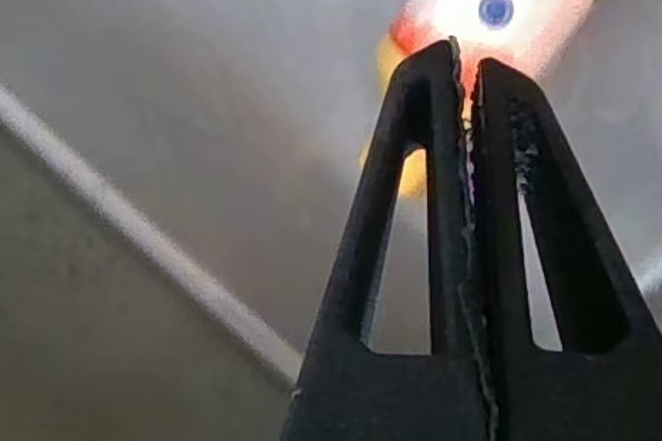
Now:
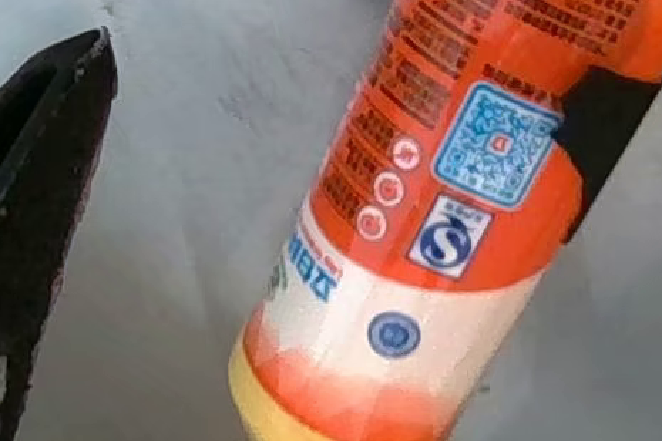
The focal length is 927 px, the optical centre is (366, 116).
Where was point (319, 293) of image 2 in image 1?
out of view
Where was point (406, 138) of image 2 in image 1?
out of view
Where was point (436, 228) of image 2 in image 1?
out of view
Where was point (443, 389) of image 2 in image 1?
[524, 56]
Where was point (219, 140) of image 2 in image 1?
out of view
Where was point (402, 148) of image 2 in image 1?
out of view
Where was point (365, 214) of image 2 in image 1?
out of view
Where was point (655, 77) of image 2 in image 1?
out of view
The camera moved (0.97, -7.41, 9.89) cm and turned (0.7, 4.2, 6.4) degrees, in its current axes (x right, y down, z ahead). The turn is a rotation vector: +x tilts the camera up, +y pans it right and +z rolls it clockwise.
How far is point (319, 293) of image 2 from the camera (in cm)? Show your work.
Match in image 1: out of view, so can't triangulate
Estimated depth ≈ 18.5 cm
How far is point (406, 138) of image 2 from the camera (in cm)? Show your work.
Match in image 1: out of view, so can't triangulate
Estimated depth ≈ 17.1 cm
